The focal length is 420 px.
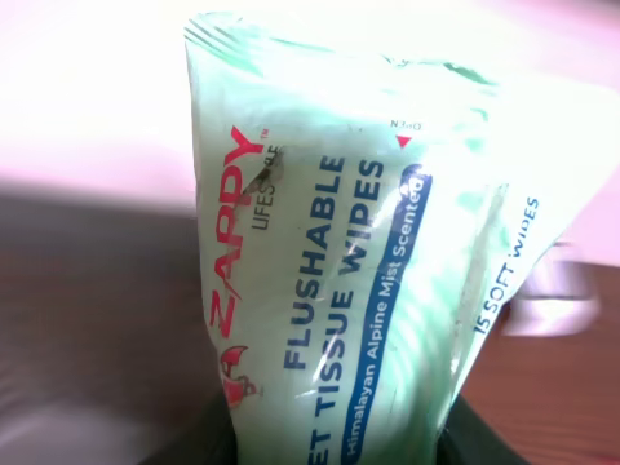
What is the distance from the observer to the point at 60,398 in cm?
37.6

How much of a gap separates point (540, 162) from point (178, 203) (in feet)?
1.768

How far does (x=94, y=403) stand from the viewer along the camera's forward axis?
1.246 ft

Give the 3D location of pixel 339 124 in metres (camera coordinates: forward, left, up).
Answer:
(0.067, -0.005, 0.017)

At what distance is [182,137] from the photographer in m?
0.510

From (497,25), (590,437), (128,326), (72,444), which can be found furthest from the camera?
(590,437)

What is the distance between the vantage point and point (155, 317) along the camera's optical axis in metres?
0.456

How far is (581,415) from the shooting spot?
0.509 m

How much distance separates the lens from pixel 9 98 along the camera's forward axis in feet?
1.561

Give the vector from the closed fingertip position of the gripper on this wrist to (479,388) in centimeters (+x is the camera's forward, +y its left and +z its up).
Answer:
(40.9, -20.6, -15.8)

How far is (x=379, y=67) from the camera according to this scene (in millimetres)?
77

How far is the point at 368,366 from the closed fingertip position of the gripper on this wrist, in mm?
31

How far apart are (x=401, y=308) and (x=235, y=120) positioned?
41 millimetres

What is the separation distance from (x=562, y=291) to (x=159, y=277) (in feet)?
1.686

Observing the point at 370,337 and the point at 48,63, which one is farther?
the point at 48,63

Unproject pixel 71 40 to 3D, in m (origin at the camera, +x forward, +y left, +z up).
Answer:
(0.423, 0.236, 0.190)

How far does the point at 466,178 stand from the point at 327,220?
0.98 inches

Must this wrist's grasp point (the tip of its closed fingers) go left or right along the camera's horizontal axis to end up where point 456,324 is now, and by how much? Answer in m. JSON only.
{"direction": "right", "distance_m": 0.022}

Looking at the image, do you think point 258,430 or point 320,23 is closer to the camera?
point 258,430

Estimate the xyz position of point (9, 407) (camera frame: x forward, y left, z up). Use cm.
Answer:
(35.6, 24.9, -14.5)

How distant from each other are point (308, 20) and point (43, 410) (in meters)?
0.425

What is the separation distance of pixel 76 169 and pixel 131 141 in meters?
0.098

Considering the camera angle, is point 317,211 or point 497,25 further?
point 497,25

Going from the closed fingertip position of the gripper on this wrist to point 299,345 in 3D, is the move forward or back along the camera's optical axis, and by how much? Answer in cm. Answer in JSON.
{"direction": "back", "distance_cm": 2.9}

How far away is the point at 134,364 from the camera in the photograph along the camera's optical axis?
1.349ft

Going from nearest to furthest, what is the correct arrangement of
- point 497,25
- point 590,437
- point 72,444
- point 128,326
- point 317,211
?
point 317,211
point 72,444
point 497,25
point 128,326
point 590,437

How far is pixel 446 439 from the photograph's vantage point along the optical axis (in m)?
0.059
